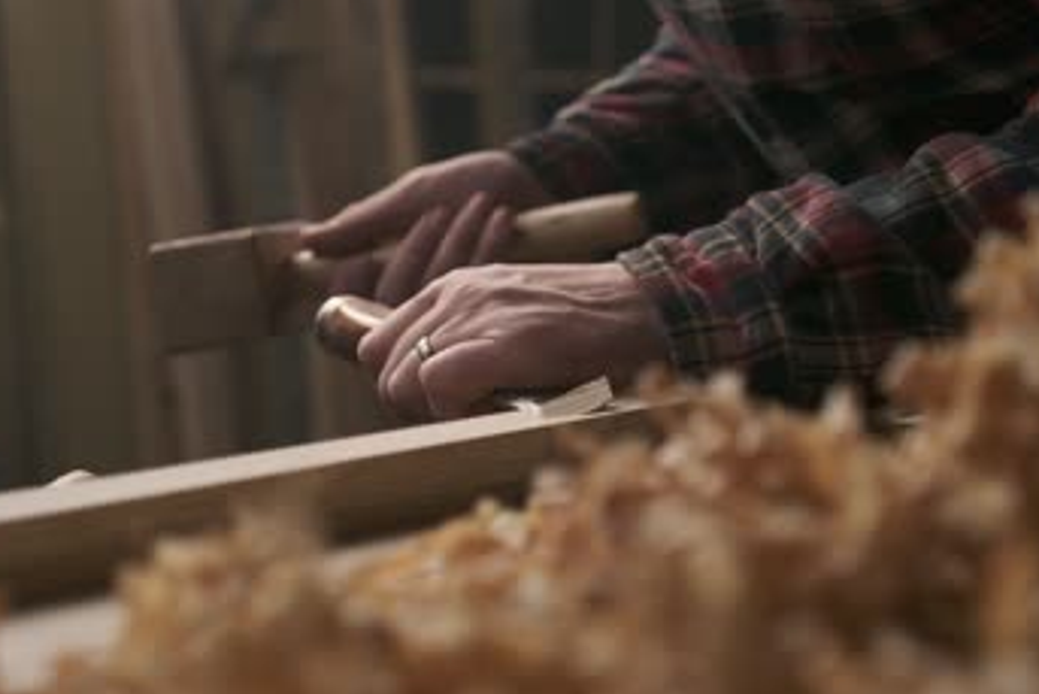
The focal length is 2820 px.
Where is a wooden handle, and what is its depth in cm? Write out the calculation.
Position in the image: (543, 234)
Endpoints: (298, 274), (643, 222)
Size in the image = sqrt((643 - 298)^2 + (274 - 222)^2) = 349 px
True size: about 17.6 cm
Depth = focal length * true size / size in the image = 2820 * 17.6 / 349 = 142.2 cm
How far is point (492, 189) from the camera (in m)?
1.508
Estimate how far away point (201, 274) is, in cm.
142.5
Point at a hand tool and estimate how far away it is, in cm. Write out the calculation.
Position in the image: (295, 280)
Endpoints: (156, 298), (640, 219)
Size in the image = sqrt((640 - 156)^2 + (298 - 219)^2) = 490 px
True size: about 24.9 cm
Depth = focal length * true size / size in the image = 2820 * 24.9 / 490 = 143.3 cm
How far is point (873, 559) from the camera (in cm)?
74.4
